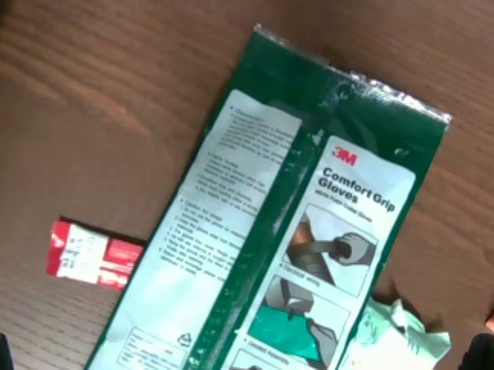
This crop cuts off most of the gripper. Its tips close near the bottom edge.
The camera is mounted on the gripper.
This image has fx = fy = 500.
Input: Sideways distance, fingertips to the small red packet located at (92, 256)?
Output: 3.4 inches left
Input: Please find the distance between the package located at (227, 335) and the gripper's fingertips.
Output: 7.8 inches
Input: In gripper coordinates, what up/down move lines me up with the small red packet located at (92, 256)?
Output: 4.0 inches down
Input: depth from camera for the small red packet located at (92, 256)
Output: 12.2 inches
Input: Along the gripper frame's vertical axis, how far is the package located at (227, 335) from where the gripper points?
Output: 5.2 inches down
